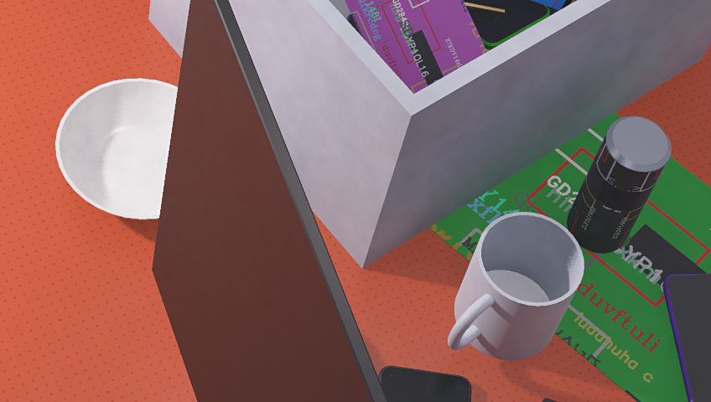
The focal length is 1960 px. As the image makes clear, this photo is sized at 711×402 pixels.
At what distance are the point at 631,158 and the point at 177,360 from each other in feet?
1.274

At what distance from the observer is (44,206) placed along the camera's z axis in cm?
158.3

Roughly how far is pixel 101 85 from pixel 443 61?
0.930 feet

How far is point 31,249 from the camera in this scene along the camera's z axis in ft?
5.116

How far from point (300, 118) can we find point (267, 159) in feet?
1.584

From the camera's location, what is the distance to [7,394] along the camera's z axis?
1.489 m

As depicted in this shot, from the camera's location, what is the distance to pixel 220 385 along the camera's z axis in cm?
130.0

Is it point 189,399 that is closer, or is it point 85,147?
point 189,399

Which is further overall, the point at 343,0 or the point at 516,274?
the point at 343,0

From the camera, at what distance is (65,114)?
159.4cm

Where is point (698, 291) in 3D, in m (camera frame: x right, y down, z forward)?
(0.285, 0.075, 1.629)

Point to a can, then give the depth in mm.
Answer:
[618,183], 1554 mm

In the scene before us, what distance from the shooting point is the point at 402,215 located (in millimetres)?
1566

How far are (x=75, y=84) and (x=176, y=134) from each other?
1.334ft

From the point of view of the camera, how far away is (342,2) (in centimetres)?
174.0

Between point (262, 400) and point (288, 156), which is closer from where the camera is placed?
point (288, 156)

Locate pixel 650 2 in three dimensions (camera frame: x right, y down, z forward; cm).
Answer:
(23.6, -15.9, 156.9)

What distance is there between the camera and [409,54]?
63.81 inches
